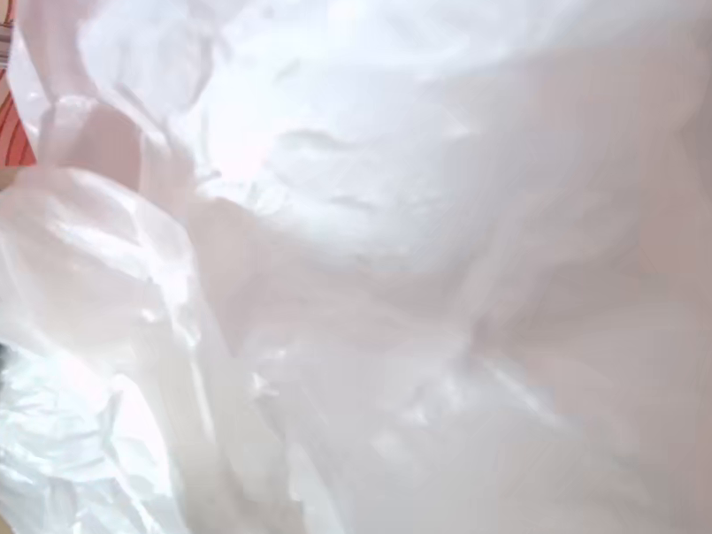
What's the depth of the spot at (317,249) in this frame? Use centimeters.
Somewhere near 7.8 centimeters.
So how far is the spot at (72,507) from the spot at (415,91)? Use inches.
Looks like 4.1 inches.
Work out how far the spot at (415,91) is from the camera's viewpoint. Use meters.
It's about 0.068 meters away.
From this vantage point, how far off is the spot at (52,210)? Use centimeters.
Approximately 9.3 centimeters.
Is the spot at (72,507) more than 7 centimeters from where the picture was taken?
yes
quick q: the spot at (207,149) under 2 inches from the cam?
no
